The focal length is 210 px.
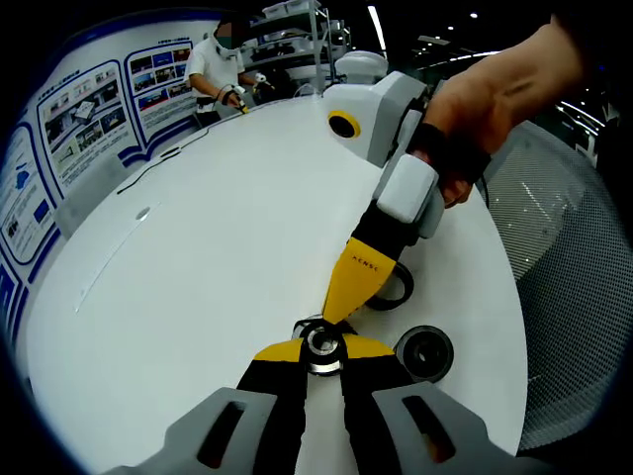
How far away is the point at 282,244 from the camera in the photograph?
0.21 meters

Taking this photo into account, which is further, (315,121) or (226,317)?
(315,121)

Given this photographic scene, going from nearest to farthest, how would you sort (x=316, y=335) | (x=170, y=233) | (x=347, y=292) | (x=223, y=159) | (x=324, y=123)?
(x=347, y=292) → (x=316, y=335) → (x=170, y=233) → (x=223, y=159) → (x=324, y=123)

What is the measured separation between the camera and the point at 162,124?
1.48 metres

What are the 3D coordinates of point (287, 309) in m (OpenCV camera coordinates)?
(-0.027, 0.054, 0.162)

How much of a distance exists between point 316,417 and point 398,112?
203 millimetres

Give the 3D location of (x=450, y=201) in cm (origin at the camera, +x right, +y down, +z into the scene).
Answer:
(9.0, -2.8, 12.3)

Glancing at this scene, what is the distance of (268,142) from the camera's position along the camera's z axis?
47.6cm

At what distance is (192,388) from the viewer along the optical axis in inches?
4.38

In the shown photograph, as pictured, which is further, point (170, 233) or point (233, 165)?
point (233, 165)

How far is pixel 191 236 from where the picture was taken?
0.24 metres

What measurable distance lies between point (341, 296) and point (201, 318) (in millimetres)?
135

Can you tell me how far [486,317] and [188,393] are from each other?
25.4 cm

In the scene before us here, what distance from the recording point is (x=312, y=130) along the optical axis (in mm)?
515

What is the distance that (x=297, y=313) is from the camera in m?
0.16

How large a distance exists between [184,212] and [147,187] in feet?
1.01

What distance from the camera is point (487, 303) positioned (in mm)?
139

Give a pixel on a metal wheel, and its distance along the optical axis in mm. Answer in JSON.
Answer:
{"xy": [321, 343], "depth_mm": 129}
